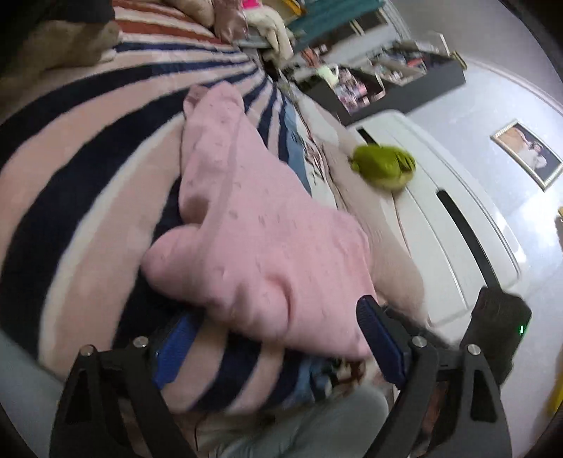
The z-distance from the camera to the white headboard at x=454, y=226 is 66 centimetres.
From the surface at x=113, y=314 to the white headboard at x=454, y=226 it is 98 centimetres.
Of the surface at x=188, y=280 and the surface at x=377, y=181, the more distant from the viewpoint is the surface at x=377, y=181.
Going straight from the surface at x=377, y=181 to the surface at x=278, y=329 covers 78 centimetres.
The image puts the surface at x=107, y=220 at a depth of 8 centimetres.
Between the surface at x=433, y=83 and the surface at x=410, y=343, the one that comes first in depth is the surface at x=410, y=343.
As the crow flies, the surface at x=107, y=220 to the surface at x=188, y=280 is 5 centimetres.
